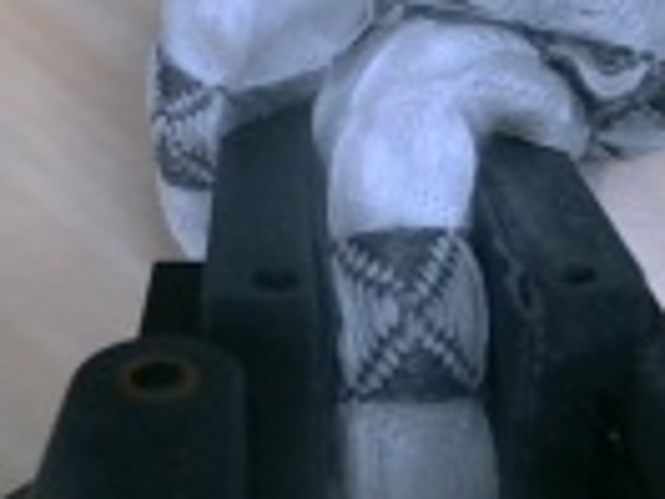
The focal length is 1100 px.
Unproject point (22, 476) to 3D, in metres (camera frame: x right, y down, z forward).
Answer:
(-0.033, 0.024, 0.119)

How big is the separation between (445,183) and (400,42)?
13 mm

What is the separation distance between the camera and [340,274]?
0.087 metres

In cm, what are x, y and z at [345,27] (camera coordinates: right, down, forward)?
(0.1, -1.9, 9.1)

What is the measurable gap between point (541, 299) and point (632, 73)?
26 millimetres

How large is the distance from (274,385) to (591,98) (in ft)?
0.126

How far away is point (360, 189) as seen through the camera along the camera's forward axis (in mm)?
88

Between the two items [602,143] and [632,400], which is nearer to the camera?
[632,400]

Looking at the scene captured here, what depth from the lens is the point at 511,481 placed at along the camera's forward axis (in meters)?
0.081

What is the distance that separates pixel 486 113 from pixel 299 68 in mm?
16

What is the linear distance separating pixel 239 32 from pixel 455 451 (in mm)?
37

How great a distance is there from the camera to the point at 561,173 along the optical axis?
0.090 m

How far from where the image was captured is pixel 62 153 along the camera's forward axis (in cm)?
12.3

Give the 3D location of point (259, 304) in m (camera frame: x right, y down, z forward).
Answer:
(-0.005, 0.004, 0.076)

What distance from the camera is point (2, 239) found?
0.399 feet

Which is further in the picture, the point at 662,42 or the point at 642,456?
the point at 662,42

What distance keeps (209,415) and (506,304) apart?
26 mm

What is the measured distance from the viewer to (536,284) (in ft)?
0.254

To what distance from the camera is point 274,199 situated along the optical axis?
0.284 feet

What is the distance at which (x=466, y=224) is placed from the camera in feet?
0.291
